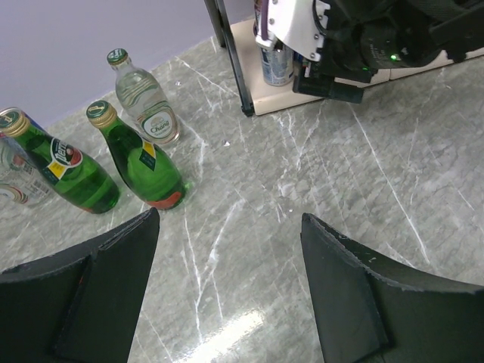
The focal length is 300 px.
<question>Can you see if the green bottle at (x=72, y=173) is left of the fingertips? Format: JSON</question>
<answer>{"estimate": true}</answer>
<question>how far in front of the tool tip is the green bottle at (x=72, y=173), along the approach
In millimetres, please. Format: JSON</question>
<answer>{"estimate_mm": 172}</answer>
